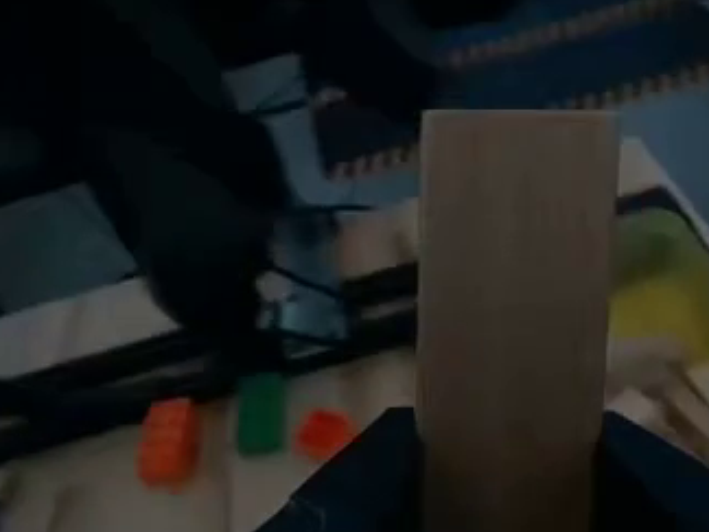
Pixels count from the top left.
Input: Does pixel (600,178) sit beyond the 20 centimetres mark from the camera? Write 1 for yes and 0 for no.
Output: 0
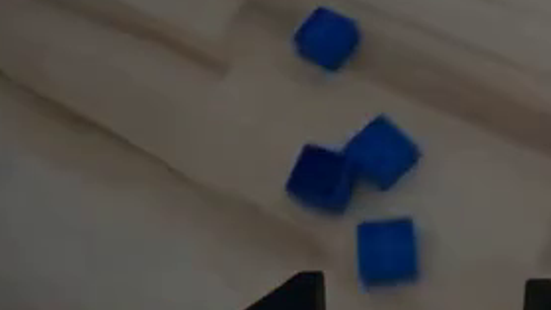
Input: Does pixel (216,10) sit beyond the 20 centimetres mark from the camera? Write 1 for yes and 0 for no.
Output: 1
